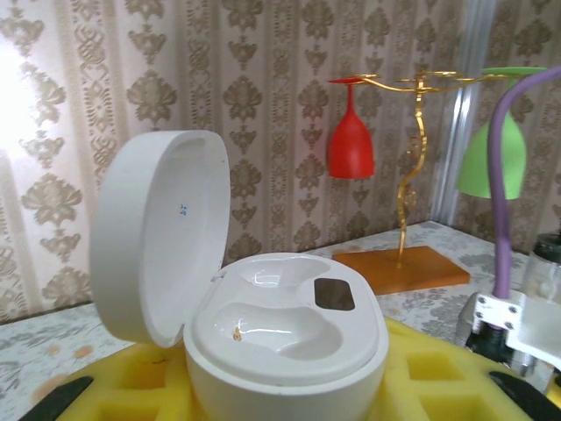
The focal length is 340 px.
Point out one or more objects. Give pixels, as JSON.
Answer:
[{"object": "red wine glass", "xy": [351, 140]}, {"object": "gold wire stand", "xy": [422, 148]}]

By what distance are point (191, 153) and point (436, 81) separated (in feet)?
2.78

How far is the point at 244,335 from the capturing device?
0.06m

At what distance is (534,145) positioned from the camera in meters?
0.72

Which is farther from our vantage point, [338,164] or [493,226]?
[493,226]

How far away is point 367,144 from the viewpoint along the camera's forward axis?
60.4cm

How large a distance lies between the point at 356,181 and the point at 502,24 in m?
0.47

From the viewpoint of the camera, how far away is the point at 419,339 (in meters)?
0.07

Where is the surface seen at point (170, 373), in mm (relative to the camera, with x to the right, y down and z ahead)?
(-21, 30, 63)

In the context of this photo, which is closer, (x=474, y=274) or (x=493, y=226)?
(x=474, y=274)

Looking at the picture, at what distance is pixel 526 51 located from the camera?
70.5cm

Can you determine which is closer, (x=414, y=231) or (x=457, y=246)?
(x=457, y=246)

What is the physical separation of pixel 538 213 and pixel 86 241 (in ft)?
2.85

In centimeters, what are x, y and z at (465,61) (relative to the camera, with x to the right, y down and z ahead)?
(42.4, -34.8, 79.0)

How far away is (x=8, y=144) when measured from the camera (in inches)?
16.51

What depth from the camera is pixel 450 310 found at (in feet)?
1.69

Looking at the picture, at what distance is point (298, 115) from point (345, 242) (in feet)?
0.97

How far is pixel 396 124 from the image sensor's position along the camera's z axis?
75.4 cm
